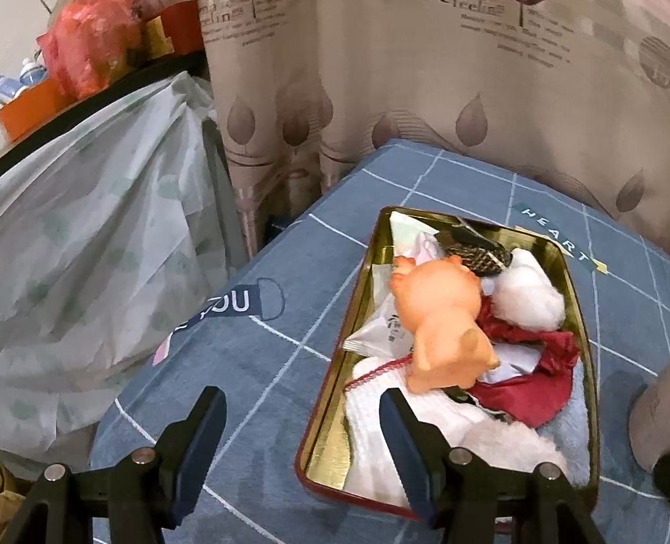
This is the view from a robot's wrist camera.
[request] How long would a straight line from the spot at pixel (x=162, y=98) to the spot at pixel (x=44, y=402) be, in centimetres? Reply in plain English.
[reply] My estimate is 65.6 cm.
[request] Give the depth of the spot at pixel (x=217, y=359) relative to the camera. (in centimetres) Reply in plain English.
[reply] Its depth is about 22.4 cm.
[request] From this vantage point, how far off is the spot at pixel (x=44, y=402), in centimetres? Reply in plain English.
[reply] It's roughly 40.4 cm from the lens.
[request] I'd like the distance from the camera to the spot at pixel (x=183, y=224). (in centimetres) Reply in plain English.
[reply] Estimated at 56.8 cm.
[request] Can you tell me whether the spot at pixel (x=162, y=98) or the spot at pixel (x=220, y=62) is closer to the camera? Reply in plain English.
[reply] Going with the spot at pixel (x=220, y=62).
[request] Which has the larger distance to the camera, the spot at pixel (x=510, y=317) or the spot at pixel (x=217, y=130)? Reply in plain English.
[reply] The spot at pixel (x=217, y=130), it's more distant.
